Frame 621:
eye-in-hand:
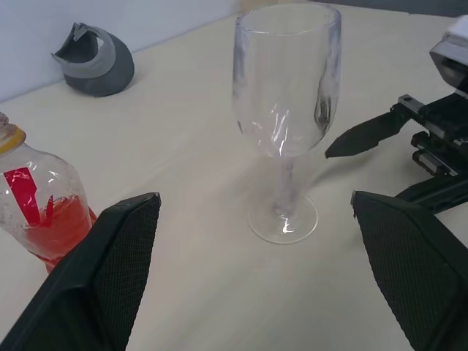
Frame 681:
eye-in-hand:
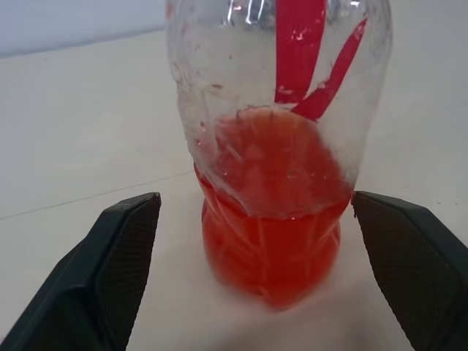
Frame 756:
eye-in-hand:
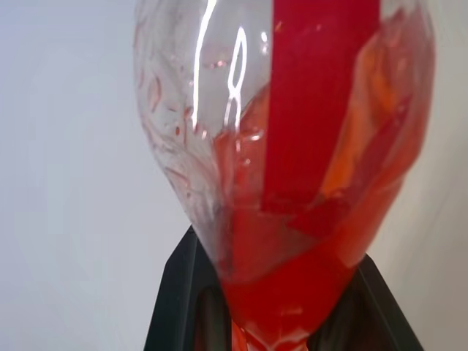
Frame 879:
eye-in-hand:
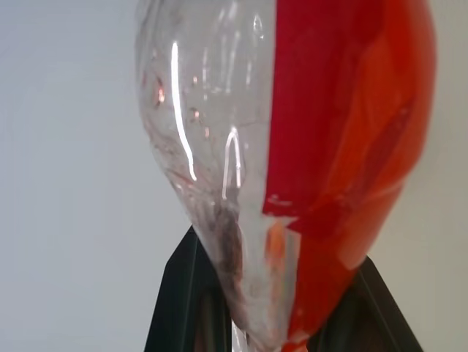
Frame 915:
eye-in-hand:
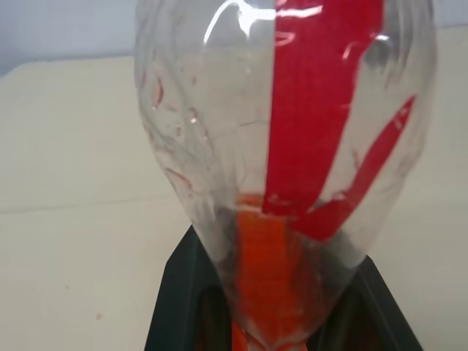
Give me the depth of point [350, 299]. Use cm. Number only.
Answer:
6.5
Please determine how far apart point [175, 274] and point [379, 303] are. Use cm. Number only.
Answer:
4.4
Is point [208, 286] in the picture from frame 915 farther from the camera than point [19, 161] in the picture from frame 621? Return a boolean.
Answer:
false
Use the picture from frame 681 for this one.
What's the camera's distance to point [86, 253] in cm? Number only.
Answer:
6.3
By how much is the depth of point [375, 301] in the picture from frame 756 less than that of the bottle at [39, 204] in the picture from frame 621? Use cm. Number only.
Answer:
10.8
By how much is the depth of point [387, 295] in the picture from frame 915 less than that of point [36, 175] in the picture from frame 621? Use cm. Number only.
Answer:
10.6
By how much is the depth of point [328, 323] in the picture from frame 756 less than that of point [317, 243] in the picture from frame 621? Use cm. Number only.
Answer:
18.8
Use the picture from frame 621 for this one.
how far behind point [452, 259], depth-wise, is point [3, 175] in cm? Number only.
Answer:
9.8
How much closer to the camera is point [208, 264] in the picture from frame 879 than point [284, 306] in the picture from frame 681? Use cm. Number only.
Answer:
4.9
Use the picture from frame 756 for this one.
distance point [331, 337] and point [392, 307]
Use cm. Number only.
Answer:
1.6
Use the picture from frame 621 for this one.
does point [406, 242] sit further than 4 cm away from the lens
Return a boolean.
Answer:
true
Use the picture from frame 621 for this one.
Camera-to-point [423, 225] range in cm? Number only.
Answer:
7.0
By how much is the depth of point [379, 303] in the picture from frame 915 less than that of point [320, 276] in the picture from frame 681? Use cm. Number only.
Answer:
5.2
